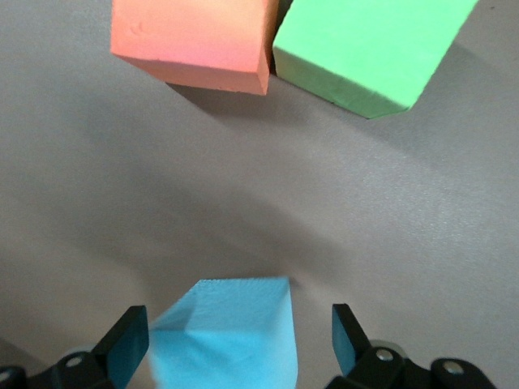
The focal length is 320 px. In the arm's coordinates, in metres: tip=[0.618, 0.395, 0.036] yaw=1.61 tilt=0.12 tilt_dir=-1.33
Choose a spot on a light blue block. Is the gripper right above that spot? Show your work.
Light blue block: at (225, 336)
Going straight down, the gripper lands at: (240, 309)
Gap right in the image ≈ -0.003 m
Gap up in the image ≈ -0.002 m
Image right, in the arm's axes = (cos(yaw), sin(yaw)) = (cos(1.61), sin(1.61)) = (-0.039, 0.999)
Image up, in the arm's axes = (-sin(yaw), cos(yaw)) = (-0.999, -0.039)
Move = gap right × image right + gap up × image up = -0.003 × (-0.039, 0.999) + (-0.002) × (-0.999, -0.039) = (0.002, -0.003) m
Target = tip + move = (0.618, 0.395) + (0.002, -0.003) = (0.620, 0.392) m
Length of the move = √(0.002² + (-0.003)²) = 0.004 m
Lined up (within 0.02 m)? 0.004 < 0.02, so yes
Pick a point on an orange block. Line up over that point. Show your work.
Orange block: at (203, 44)
Going straight down, the gripper lands at: (240, 309)
Gap right in the image ≈ -0.007 m
Gap up in the image ≈ 0.123 m
Image right, in the arm's axes = (cos(yaw), sin(yaw)) = (cos(1.61), sin(1.61)) = (-0.039, 0.999)
Image up, in the arm's axes = (-sin(yaw), cos(yaw)) = (-0.999, -0.039)
Move = gap right × image right + gap up × image up = -0.007 × (-0.039, 0.999) + 0.123 × (-0.999, -0.039) = (-0.123, -0.012) m
Target = tip + move = (0.618, 0.395) + (-0.123, -0.012) = (0.495, 0.383) m
Length of the move = √((-0.123)² + (-0.012)²) = 0.124 m
Lined up before the move (within 0.02 m)? 0.124 ≥ 0.02, so no
